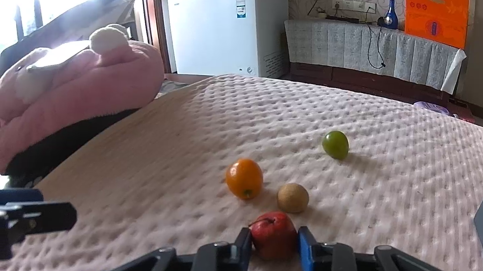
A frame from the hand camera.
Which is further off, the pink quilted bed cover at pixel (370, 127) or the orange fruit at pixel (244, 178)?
The pink quilted bed cover.
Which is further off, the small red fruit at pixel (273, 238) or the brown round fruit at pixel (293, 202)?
The brown round fruit.
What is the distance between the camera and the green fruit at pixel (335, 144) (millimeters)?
244 mm.
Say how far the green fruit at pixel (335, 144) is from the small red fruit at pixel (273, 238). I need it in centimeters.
14.4 cm.
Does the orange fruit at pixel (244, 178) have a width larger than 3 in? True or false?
False.
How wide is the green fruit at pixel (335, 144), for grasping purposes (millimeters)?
29 mm.
